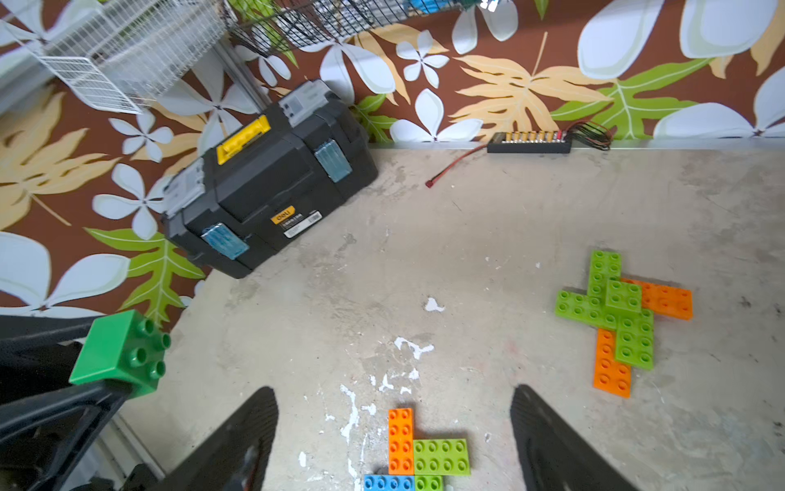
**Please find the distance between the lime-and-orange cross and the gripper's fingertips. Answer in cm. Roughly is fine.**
35

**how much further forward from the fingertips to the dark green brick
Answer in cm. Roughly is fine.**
3

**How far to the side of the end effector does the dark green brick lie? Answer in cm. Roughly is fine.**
left: 13

